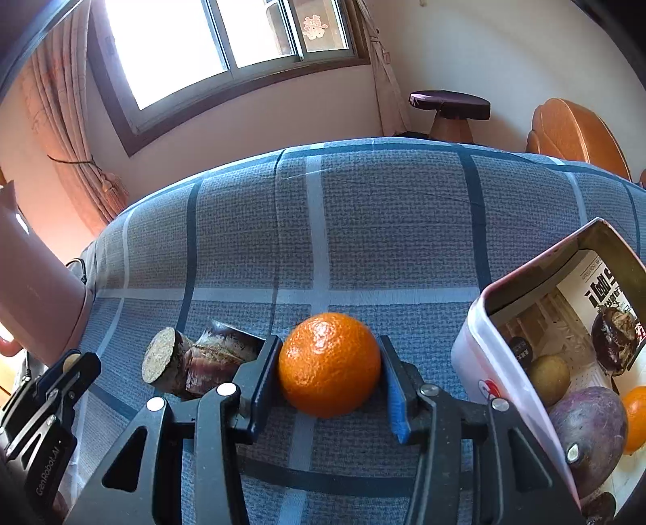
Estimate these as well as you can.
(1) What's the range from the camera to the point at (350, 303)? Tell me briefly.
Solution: I'd say 14.4 cm.
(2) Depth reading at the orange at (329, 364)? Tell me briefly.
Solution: 8.7 cm.
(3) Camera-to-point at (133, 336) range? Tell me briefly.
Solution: Close to 16.4 cm.
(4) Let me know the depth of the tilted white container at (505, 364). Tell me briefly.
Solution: Around 6.5 cm.
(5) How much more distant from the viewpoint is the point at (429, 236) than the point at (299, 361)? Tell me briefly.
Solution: By about 5.1 cm.
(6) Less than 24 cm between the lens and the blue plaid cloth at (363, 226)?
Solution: yes
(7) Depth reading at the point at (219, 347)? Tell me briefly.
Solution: The point at (219, 347) sits about 10.5 cm away.
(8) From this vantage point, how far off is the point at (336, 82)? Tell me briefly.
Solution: The point at (336, 82) sits about 128.2 cm away.
